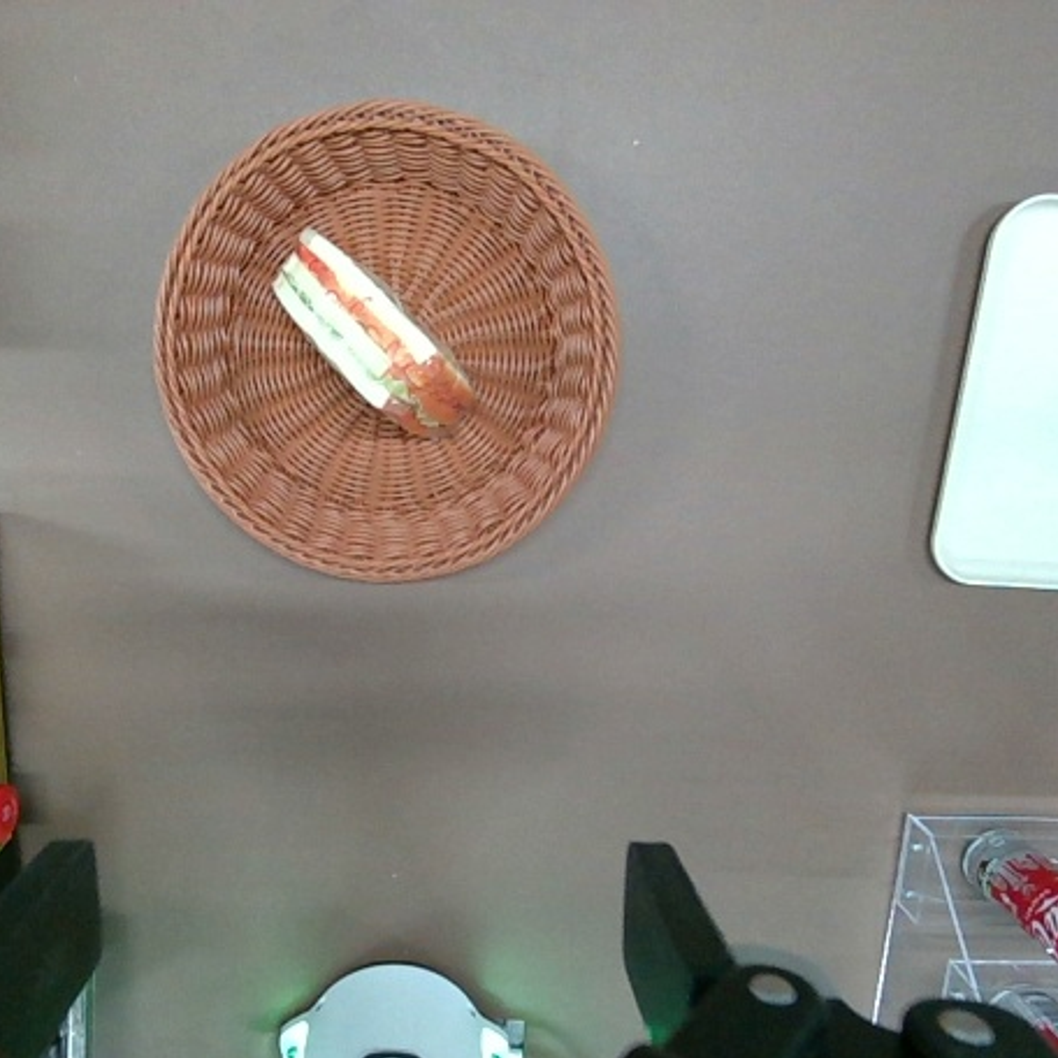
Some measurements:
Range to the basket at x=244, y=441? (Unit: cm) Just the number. 61.5
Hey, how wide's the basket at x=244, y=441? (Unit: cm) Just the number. 29.0
